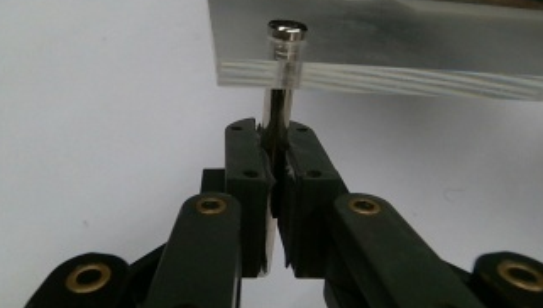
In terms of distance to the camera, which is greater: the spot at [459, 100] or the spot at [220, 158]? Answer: spot at [459, 100]
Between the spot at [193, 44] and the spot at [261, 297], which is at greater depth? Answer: spot at [193, 44]
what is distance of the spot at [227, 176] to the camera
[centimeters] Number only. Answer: 8.1
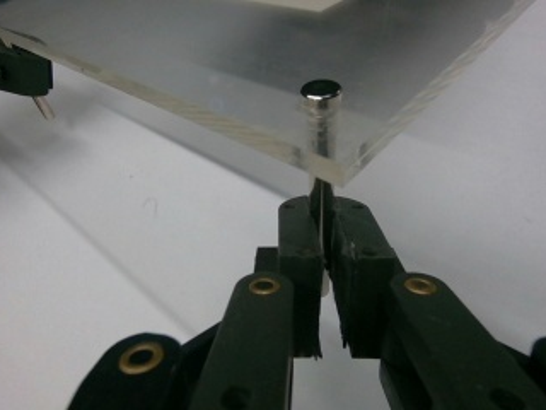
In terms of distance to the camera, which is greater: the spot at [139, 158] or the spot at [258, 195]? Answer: spot at [139, 158]
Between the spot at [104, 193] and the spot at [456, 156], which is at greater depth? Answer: spot at [104, 193]
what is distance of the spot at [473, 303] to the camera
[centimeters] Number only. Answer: 11.8
